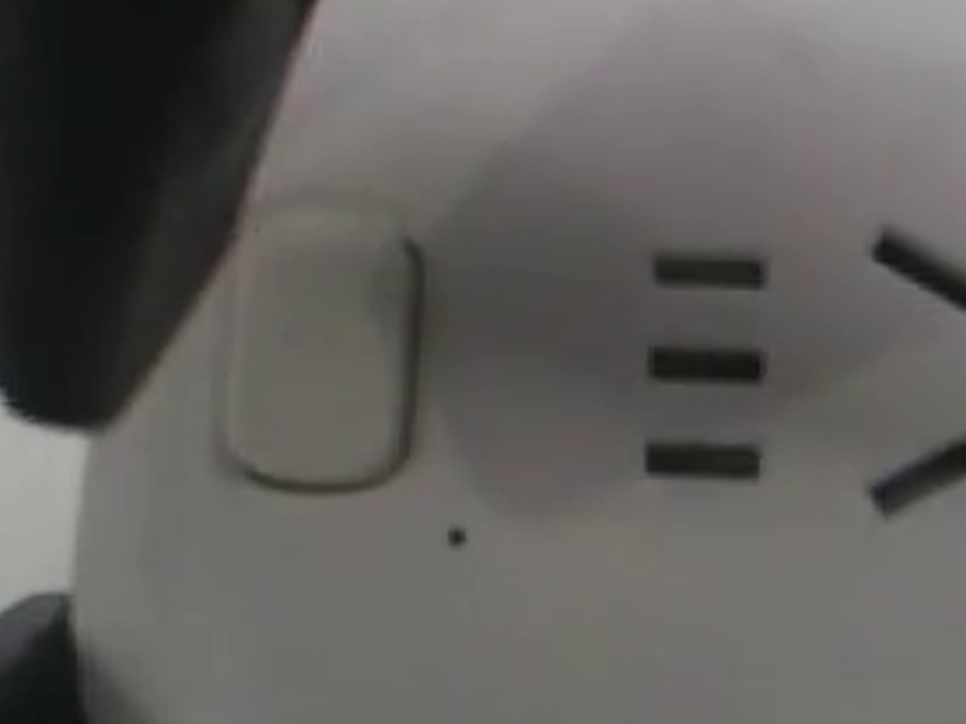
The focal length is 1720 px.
Give me the width of the end switch, please. (in cm) Just the number.
Answer:
1.2
What depth would a depth sensor at the camera report for the end switch (cm)? Just the number.
Answer:
10.5
Can you estimate how long the end switch is (cm)? Just the number.
Answer:
1.7
